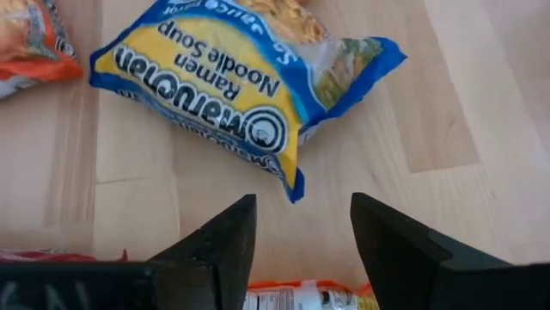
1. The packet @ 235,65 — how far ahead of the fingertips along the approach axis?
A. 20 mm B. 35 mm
B
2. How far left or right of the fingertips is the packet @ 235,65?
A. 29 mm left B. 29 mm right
A
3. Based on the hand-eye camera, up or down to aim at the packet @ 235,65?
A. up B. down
A
